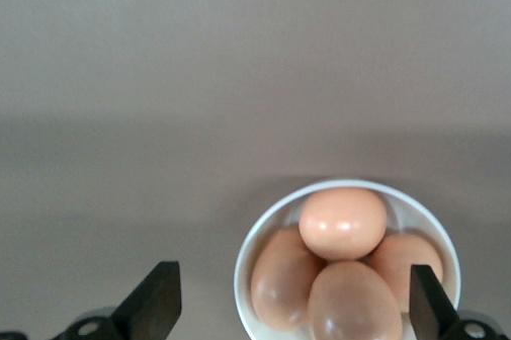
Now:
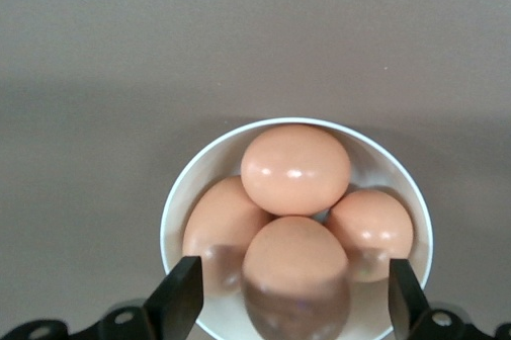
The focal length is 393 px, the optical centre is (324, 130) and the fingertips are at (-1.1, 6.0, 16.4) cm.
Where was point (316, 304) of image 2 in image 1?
[373, 333]
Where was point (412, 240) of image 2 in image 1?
[442, 274]
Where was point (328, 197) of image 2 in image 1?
[371, 242]
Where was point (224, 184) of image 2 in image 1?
[282, 235]
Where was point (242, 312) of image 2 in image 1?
out of view
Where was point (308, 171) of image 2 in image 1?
[354, 223]
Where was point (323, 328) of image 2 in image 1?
out of view
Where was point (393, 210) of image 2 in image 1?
[425, 251]
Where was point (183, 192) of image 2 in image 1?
[250, 245]
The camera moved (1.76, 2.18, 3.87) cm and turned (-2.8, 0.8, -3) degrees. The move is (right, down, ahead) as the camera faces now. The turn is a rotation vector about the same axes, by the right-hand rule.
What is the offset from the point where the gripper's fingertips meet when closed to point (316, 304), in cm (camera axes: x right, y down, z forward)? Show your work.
Same point in image 1: (373, 333)
Lens distortion: small
Corrected for the turn = (373, 333) rotated by (2.8, -0.8, 3) degrees = (356, 311)
Parallax in x = 356 - 316 = 40 px
Pixels from centre = 356 - 324 = 32 px
Depth = (focal length * move right - pixels from centre * move ahead) / parallax = (393 * 1.76 - 32 * 3.87) / 40 = (691.68 - 123.84) / 40 = 567.84 / 40 = 14.2 cm
Right of the camera = (x - centre x) * depth / focal length = (316 - 324) * 14.2 / 393 = -0.3 cm
Down from the camera = (y - centre y) * depth / focal length = (304 - 130) * 14.2 / 393 = 6.3 cm
From the fingertips = (right, down, depth) - fingertips = (-0.3, 6.3, 14.2) - (-1.1, 6.0, 16.4) = (0.8, 0.3, -2.2) cm
Between the fingers? yes
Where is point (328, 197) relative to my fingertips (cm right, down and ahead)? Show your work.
Same point in image 1: (371, 242)
Lens distortion: small
Corrected for the turn = (371, 242) rotated by (2.8, -0.8, 3) degrees = (360, 223)
Parallax in x = 360 - 328 = 32 px
Pixels from centre = 360 - 324 = 36 px
Depth = (focal length * move right - pixels from centre * move ahead) / parallax = (393 * 1.76 - 36 * 3.87) / 32 = (691.68 - 139.32) / 32 = 552.36 / 32 = 17.3 cm
Right of the camera = (x - centre x) * depth / focal length = (328 - 324) * 17.3 / 393 = 0.2 cm
Down from the camera = (y - centre y) * depth / focal length = (197 - 130) * 17.3 / 393 = 2.9 cm
From the fingertips = (right, down, depth) - fingertips = (0.2, 2.9, 17.3) - (-1.1, 6.0, 16.4) = (1.3, -3.1, 0.9) cm
Between the fingers? no
